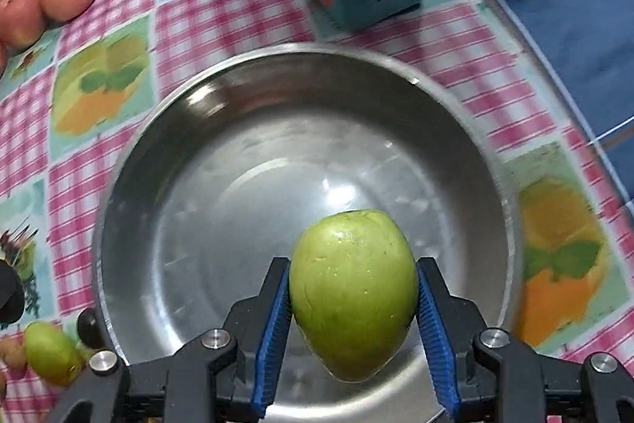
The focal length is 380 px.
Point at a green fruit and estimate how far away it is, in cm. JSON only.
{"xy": [353, 269], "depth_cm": 9.6}
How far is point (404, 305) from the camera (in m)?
0.098
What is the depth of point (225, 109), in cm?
22.7
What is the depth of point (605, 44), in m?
0.243
